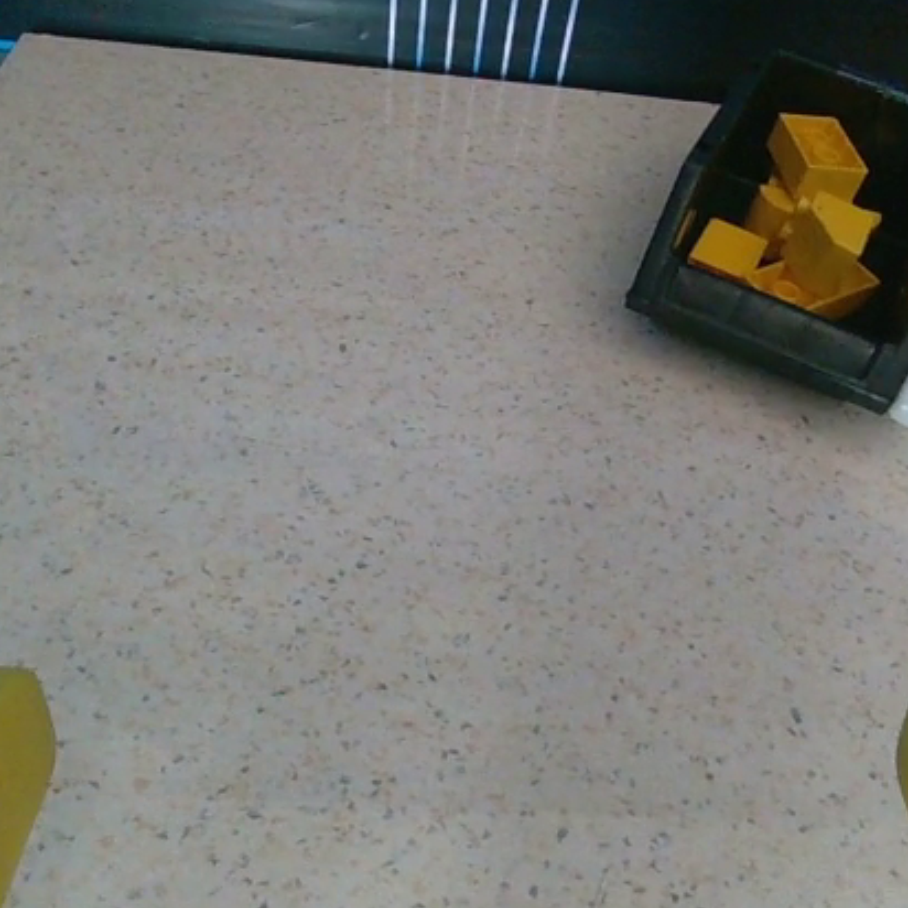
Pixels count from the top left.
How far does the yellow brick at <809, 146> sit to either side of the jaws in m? 0.170 metres to the right
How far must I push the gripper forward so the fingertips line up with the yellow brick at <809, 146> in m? 0.386 metres
